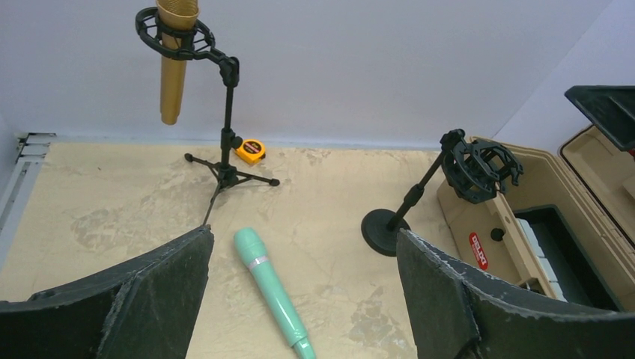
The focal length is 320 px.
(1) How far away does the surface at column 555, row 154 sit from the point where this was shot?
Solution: roughly 78.5 cm
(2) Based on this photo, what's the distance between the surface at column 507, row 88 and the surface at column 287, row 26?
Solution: roughly 61.5 cm
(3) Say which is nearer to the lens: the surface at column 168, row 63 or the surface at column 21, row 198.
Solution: the surface at column 168, row 63
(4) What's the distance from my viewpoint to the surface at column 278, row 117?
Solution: roughly 73.6 cm
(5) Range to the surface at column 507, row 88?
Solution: roughly 84.7 cm
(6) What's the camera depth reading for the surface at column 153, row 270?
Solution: roughly 9.3 cm
